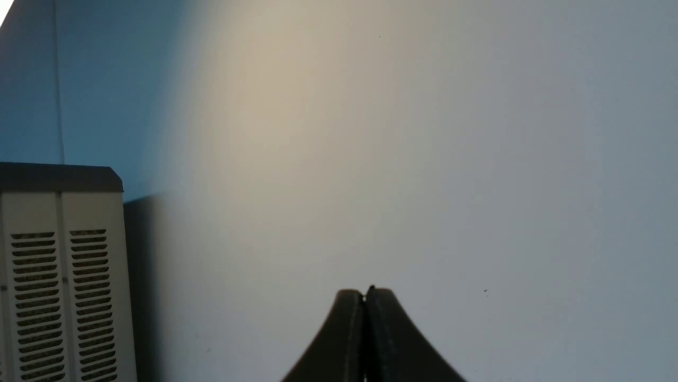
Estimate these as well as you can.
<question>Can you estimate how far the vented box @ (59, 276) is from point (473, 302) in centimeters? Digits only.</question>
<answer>86.3</answer>
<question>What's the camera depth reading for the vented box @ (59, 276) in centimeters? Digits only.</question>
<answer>102.7</answer>
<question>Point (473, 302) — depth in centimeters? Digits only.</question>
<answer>68.8</answer>
